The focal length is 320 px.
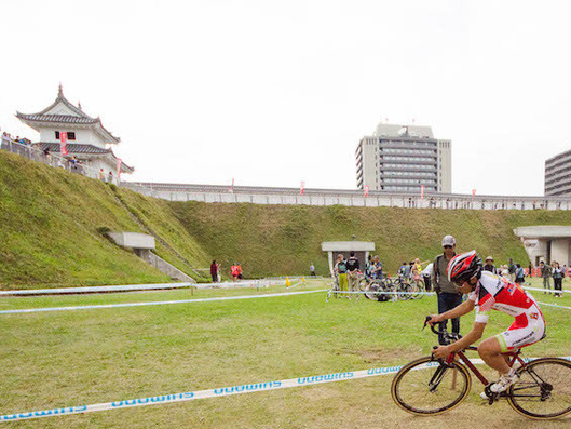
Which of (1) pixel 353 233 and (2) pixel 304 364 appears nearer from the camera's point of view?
(2) pixel 304 364

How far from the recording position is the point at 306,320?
366 inches

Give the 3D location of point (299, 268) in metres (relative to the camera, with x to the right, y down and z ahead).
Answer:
(1.70, 6.30, 37.11)

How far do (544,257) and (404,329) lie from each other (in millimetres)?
52205

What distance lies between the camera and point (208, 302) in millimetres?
12870

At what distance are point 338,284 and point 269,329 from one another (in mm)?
6652

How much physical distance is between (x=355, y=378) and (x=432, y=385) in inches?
52.5

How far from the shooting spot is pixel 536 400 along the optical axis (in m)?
3.90

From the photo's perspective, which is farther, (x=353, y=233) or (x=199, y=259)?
(x=353, y=233)

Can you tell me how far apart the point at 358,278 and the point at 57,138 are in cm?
4729

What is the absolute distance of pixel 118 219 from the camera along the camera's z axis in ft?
81.4

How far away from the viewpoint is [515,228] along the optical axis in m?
45.8

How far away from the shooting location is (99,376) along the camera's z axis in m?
5.40

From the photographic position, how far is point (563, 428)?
3.56 m

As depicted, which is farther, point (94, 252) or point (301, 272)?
point (301, 272)

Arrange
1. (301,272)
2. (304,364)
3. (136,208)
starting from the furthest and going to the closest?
(301,272)
(136,208)
(304,364)

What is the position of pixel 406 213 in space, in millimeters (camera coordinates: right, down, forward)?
(18269, -130, 47366)

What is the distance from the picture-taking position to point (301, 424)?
3.82m

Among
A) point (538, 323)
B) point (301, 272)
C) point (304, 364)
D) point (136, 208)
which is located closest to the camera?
point (538, 323)

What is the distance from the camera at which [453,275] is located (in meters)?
3.70

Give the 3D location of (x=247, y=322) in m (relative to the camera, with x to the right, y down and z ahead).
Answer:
(-1.05, 3.05, 9.08)

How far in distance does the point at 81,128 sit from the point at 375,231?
1666 inches

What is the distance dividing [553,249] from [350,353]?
180ft
